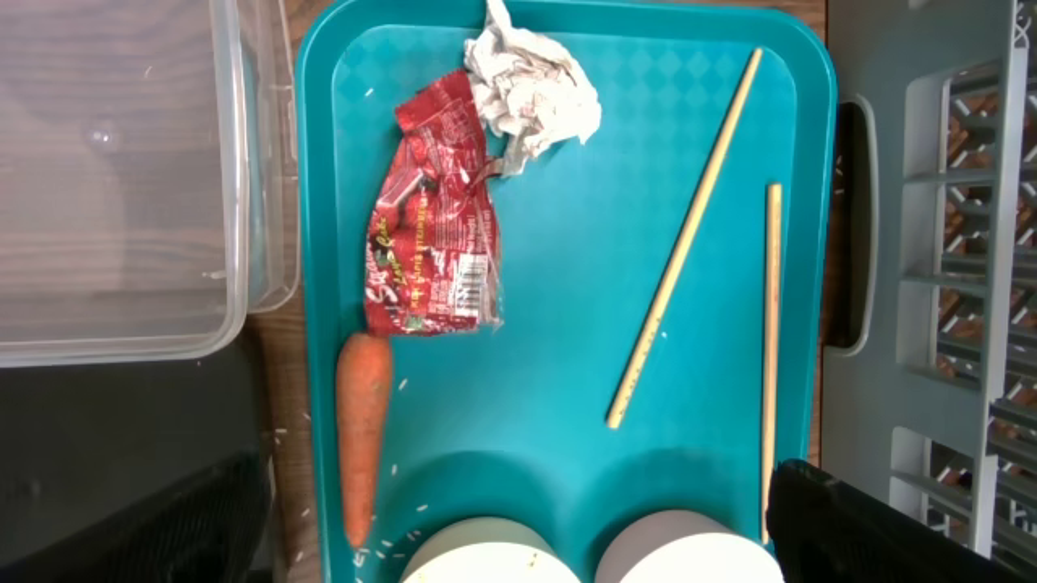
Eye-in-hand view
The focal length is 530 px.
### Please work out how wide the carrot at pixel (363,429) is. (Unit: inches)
0.9

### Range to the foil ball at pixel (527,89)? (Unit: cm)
24.8

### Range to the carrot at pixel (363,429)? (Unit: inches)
11.3

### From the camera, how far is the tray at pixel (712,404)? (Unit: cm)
33.9

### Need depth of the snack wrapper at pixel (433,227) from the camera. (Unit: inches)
10.9

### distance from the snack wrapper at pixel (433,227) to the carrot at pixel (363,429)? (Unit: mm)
117

